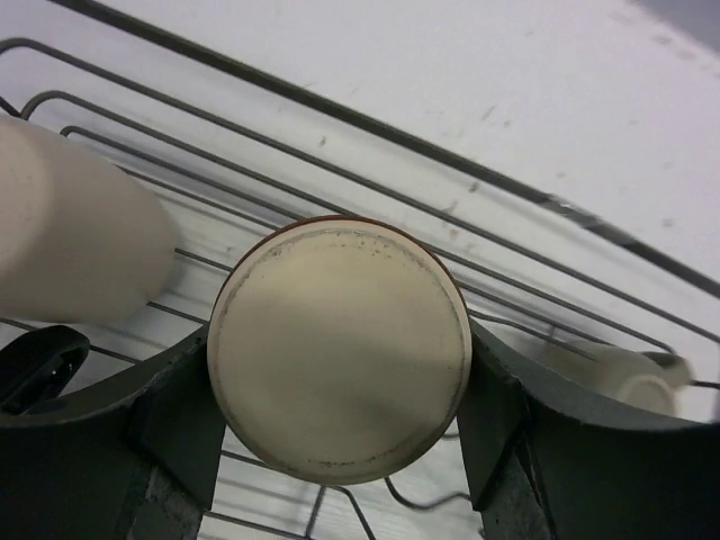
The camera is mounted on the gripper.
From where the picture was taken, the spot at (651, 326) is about 12.6 inches away.
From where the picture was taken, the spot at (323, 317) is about 4.1 inches away.
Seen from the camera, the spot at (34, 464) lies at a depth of 2.4 inches.
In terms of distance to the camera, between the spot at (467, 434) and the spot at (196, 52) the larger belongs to the spot at (196, 52).
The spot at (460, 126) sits 11.9 inches from the camera.
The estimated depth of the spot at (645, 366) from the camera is 8.9 inches.
